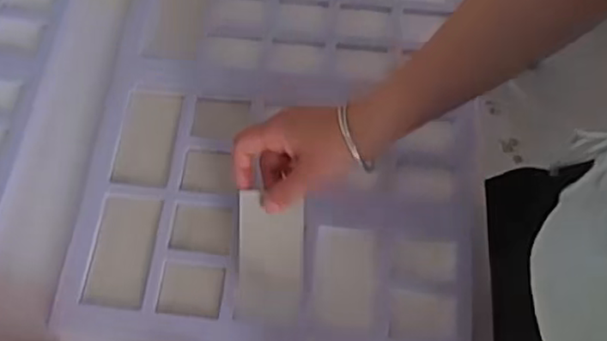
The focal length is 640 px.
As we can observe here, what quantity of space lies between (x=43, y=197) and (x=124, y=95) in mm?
121

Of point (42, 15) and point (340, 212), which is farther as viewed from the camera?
point (42, 15)

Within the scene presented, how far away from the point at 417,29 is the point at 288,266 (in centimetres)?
28.0

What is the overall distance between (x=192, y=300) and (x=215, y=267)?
0.034 meters

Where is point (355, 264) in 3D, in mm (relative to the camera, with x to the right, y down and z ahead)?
(45, 82, 563)

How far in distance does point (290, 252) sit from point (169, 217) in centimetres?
11.5

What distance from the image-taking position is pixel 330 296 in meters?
0.553

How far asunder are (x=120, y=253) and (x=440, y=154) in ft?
0.996

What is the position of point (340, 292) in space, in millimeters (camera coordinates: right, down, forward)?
(32, 105, 555)

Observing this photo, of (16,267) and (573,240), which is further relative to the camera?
(16,267)

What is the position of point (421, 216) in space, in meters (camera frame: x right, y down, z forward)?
(0.106, 0.041, 0.581)

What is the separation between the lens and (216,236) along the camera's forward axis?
0.571 m

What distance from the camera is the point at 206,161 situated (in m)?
0.598

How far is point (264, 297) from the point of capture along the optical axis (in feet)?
1.793

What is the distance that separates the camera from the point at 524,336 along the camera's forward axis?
1.769 feet

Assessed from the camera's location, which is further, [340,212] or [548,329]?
[340,212]

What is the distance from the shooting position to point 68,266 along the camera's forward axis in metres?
0.564

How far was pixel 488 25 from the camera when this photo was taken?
1.462 ft

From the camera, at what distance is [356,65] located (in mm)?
641

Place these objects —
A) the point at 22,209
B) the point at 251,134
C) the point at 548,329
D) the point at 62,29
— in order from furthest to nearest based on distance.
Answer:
the point at 62,29, the point at 22,209, the point at 251,134, the point at 548,329

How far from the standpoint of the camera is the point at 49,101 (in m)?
0.616

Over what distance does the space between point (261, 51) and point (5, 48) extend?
0.261m

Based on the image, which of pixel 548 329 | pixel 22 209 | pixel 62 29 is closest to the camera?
pixel 548 329
